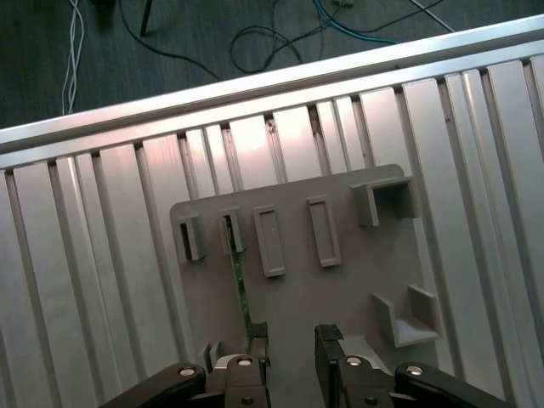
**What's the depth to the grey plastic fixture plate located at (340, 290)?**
290 mm

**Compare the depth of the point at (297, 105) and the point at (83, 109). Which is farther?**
The point at (83, 109)

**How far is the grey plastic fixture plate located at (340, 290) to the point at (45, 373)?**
273 mm

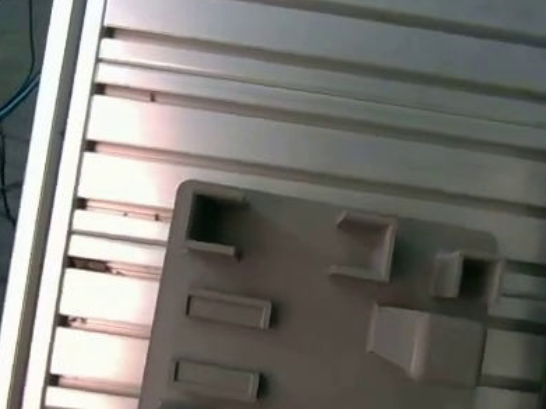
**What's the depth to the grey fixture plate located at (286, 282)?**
361 mm

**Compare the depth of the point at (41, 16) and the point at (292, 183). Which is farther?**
The point at (41, 16)

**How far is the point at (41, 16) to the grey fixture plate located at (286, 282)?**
1141 mm

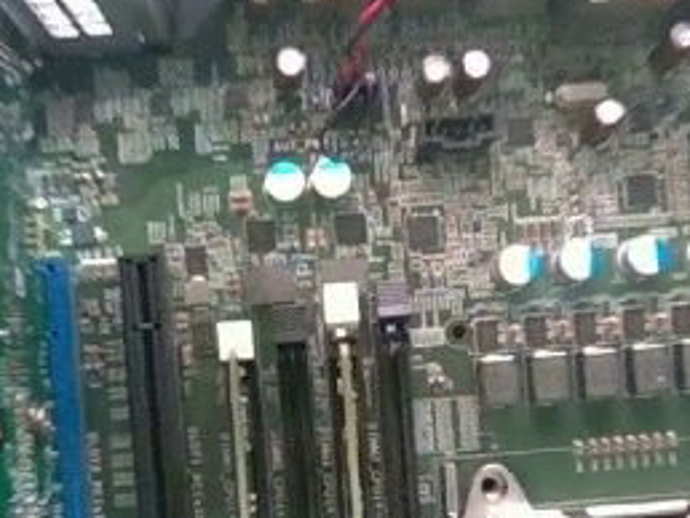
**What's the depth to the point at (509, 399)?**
215 mm

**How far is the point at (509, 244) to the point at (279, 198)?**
49 mm

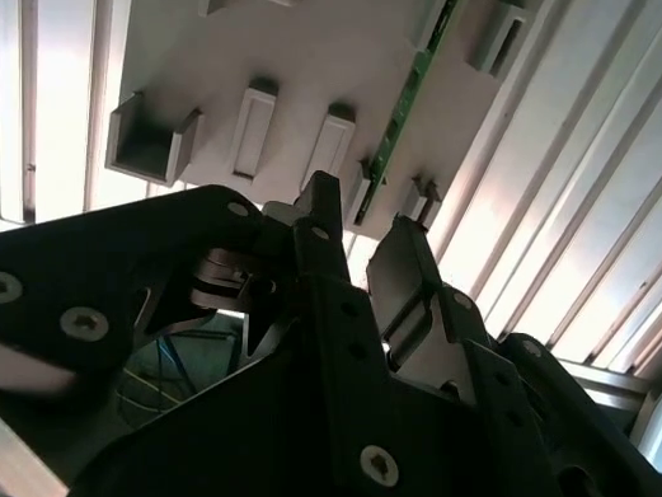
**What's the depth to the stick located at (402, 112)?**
287 mm

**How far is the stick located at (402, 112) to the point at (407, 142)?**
23 mm

